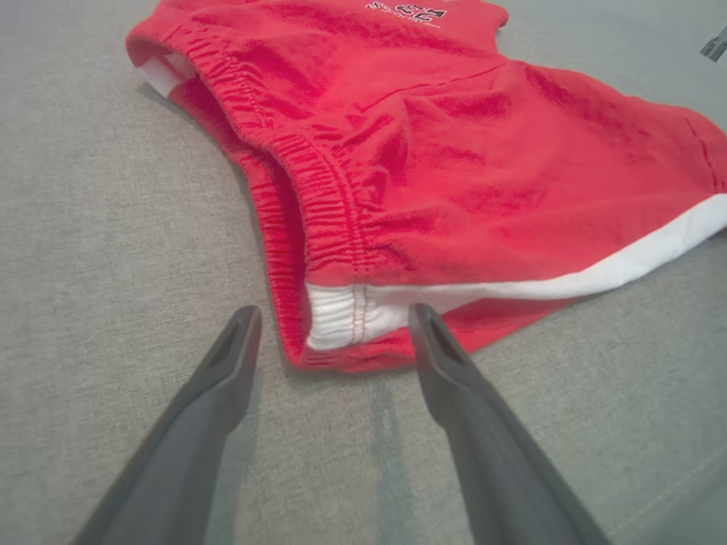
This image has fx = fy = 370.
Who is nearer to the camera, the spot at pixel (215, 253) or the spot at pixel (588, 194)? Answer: the spot at pixel (215, 253)
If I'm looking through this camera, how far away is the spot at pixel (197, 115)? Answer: around 18.4 cm
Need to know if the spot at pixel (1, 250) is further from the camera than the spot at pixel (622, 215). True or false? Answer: false
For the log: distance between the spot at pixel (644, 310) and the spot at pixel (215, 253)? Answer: around 21.5 cm
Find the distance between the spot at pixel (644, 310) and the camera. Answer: around 19.8 cm
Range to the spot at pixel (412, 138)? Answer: around 18.0 cm
